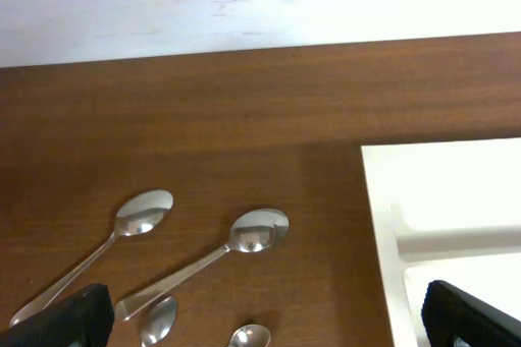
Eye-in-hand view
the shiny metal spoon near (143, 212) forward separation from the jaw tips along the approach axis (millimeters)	224
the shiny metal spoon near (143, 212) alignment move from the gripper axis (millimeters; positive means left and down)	(+132, +105)
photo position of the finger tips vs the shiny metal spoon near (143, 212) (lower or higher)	lower
